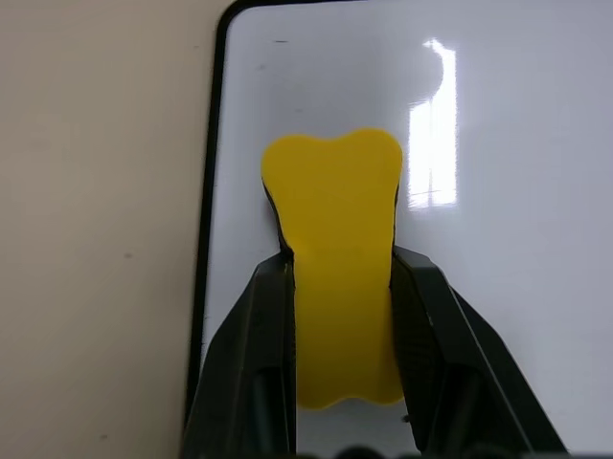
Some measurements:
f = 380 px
### Guess how far the surface at <391, 310> is from the lens. Measure in mm.
86 mm

### Guess how far the eraser at <336, 258> is from the lens. Measure in mm.
89 mm

### Guess how far the surface at <180, 256> is from the lens. Measure in mm.
113 mm

### Guess how far the surface at <391, 311> is from the lens. Measure in mm.
86 mm

### Guess how far the surface at <388, 169> is from the lens. Measure in mm.
90 mm

### Guess how far the surface at <367, 182> is from the lens. Measure in mm.
91 mm

### The surface at <367, 114> is how far from the camera, in mm?
118 mm

### How far is the surface at <363, 401> from where the picture was taken, in mm?
103 mm

